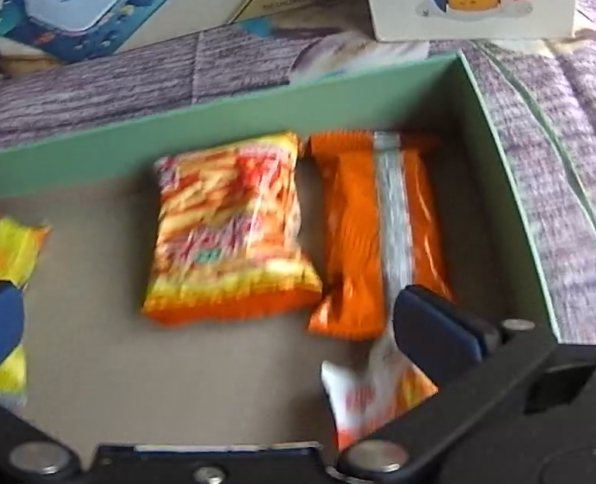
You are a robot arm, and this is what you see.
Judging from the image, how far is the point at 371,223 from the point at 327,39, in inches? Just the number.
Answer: 6.6
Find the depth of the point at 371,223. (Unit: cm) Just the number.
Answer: 26.4
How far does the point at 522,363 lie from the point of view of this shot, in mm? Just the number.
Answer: 81
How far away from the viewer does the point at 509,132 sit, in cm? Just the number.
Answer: 30.3
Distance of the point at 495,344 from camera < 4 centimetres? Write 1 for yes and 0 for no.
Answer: 0
